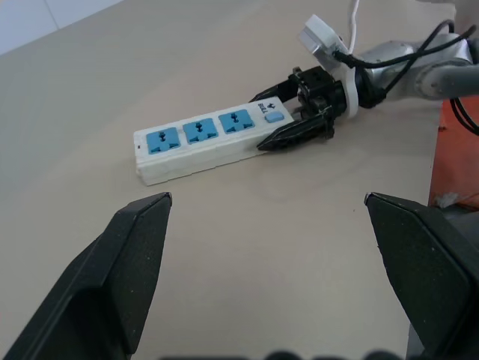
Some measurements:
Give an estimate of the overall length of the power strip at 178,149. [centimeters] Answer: 16.8 centimeters
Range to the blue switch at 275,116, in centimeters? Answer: 31.9 centimeters
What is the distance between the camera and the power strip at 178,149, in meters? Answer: 0.301 meters
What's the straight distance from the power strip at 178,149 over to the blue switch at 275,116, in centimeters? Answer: 10.9 centimeters
